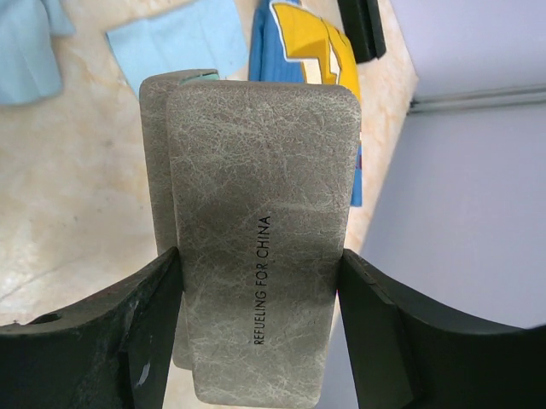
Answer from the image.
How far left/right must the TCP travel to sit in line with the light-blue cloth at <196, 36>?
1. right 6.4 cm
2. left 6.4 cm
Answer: 2.
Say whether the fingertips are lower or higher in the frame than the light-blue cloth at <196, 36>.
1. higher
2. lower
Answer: 2.
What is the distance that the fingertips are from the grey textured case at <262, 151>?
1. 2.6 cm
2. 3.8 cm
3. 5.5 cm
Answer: 3.
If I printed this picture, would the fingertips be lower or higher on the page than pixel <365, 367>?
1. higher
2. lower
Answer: 1.
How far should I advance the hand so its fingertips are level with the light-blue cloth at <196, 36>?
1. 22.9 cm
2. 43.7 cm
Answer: 1.
